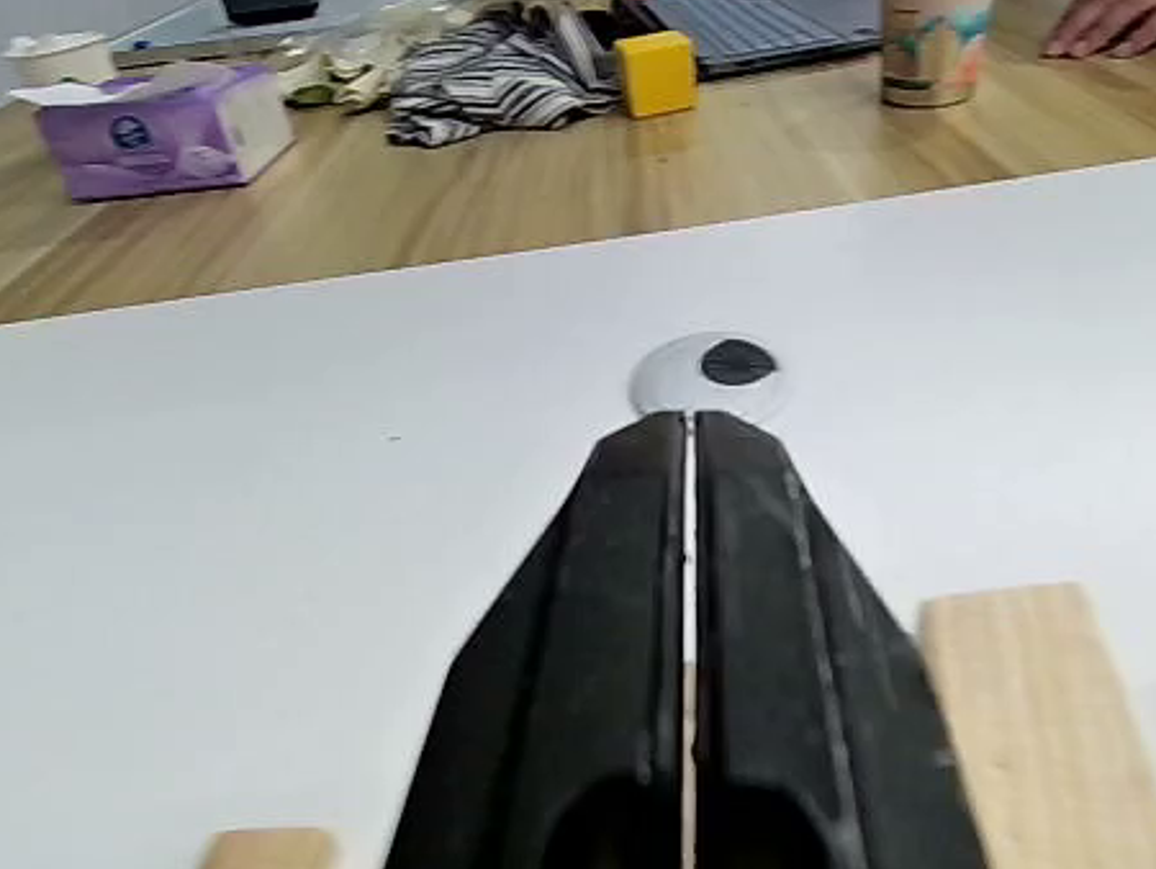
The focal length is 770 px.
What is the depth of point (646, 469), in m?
0.08
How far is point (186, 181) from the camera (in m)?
0.52
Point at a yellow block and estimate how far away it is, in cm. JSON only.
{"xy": [656, 65], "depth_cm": 54.6}
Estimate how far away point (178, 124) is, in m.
0.51
